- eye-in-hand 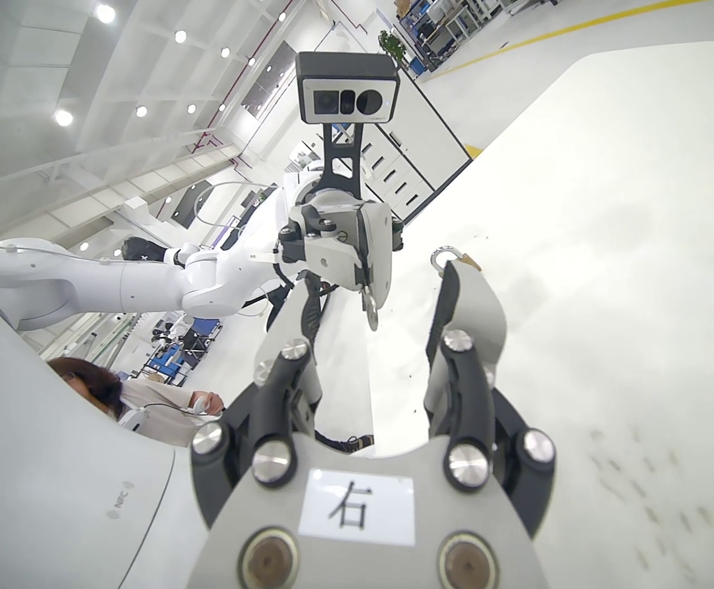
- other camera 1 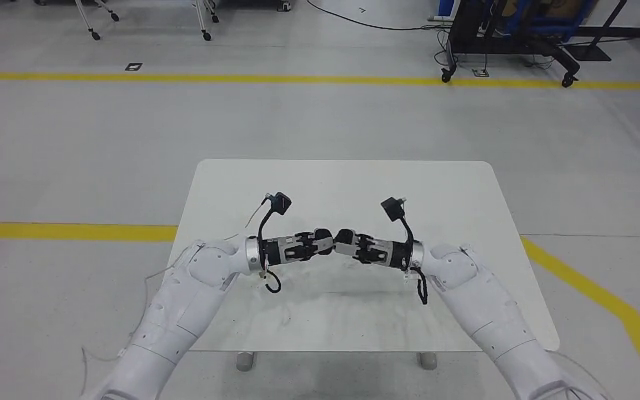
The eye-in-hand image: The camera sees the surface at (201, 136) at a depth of 544 cm.
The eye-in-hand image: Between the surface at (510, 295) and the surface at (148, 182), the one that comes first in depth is the surface at (510, 295).
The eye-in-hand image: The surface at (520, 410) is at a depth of 21 cm.
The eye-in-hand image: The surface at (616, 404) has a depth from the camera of 16 cm.
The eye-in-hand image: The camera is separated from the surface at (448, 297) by 10 cm.
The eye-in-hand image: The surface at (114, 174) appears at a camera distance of 417 cm.
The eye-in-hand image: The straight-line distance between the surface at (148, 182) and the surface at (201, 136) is 160 cm.
